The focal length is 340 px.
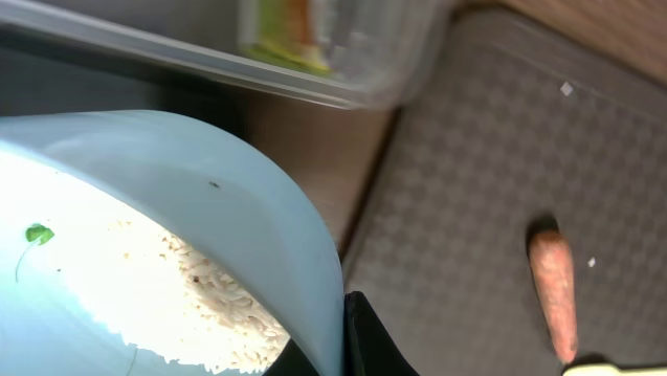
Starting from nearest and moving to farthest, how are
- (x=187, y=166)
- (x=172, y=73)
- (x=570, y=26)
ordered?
(x=187, y=166) < (x=172, y=73) < (x=570, y=26)

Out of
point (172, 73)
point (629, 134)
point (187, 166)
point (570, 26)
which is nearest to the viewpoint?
point (187, 166)

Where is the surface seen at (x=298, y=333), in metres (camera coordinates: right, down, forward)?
(-0.007, 0.028, 0.065)

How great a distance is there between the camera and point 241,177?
0.082 m

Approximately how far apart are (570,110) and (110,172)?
27.7cm

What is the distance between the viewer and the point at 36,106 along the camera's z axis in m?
0.194

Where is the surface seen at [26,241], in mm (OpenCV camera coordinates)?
(-90, 16, 99)

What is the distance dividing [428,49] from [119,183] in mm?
203

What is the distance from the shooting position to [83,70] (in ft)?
0.633

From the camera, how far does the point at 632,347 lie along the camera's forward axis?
0.295 m

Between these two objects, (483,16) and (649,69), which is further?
(649,69)

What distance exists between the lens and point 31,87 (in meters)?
0.192

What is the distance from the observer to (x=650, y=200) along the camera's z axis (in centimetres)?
26.3

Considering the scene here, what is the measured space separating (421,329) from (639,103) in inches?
9.09

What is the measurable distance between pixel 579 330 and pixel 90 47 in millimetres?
409

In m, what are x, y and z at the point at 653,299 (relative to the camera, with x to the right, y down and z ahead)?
(0.274, 0.095, 0.286)

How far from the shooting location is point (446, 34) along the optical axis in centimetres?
21.4

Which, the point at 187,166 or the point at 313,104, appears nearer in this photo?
the point at 187,166

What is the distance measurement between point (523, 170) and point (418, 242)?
3.61 inches

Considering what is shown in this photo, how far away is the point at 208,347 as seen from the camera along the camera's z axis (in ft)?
0.369

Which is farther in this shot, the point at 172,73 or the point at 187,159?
the point at 172,73

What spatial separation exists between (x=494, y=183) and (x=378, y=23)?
5.35 inches

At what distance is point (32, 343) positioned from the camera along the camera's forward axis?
0.342 feet
